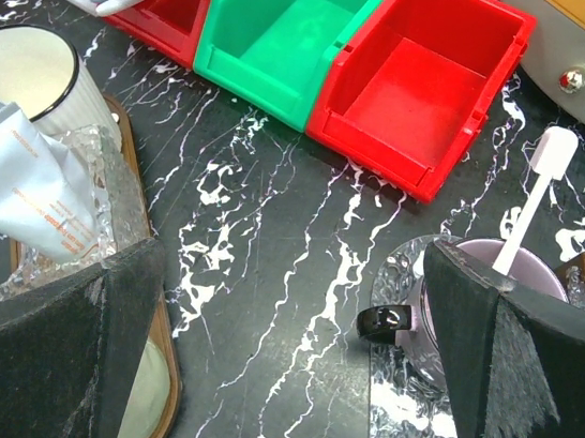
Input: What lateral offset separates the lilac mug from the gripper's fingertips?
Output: 5.1 centimetres right.
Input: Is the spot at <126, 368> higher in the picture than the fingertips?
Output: No.
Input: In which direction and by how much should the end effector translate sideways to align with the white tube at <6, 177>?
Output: 12.8 centimetres left.
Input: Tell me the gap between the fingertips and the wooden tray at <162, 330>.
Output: 20.9 centimetres.
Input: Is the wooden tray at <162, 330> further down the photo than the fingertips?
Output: Yes.
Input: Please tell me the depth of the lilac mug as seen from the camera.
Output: 27.3 centimetres.
